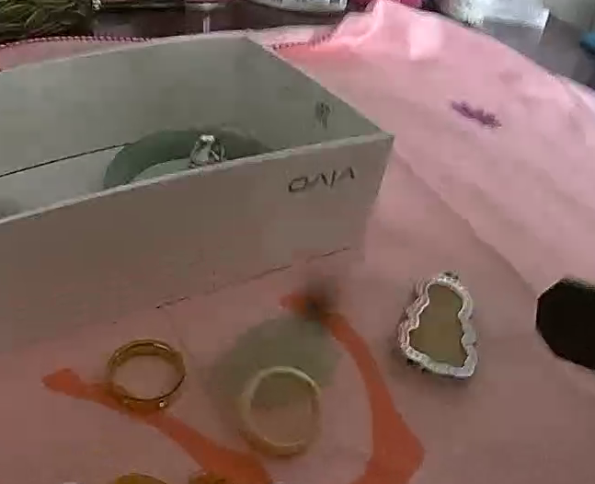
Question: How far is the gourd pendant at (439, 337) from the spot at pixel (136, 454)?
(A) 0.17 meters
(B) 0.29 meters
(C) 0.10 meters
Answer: C

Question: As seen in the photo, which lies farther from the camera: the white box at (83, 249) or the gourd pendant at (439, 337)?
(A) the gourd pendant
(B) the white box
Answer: A

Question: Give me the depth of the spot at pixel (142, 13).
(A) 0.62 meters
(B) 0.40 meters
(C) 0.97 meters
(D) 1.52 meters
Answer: B

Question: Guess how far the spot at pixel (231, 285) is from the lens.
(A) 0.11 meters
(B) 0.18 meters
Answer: B

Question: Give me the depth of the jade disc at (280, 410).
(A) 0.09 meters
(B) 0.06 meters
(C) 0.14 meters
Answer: C

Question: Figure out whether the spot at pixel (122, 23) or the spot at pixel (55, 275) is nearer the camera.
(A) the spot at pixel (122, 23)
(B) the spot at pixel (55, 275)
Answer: B

